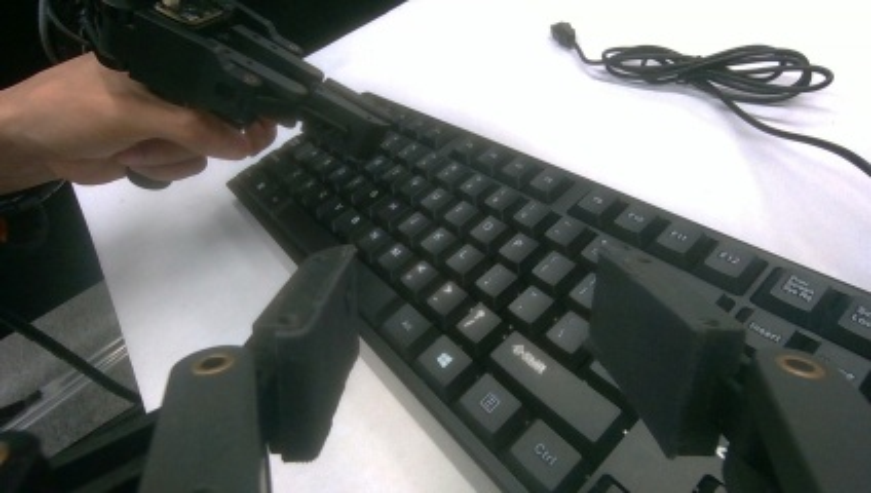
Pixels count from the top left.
Operator: Width of the Shift key please.
Robot: Somewhere near 15 mm.
Operator: How long do you think the Shift key is?
Robot: Approximately 43 mm.
Operator: Which is closer to the camera if you compare the keyboard and the Shift key?
Robot: The Shift key, I think.
Operator: How far are the keyboard seen at (479, 229) and the Shift key seen at (582, 413) from each other?
Robot: That's roughly 94 mm.
